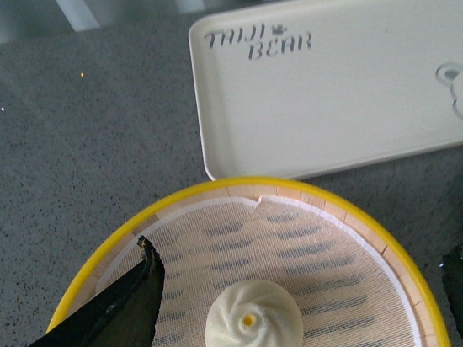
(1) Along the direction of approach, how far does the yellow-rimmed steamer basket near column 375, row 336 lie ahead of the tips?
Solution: approximately 5.5 cm
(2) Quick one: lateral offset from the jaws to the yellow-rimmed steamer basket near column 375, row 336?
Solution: right: 5.5 cm
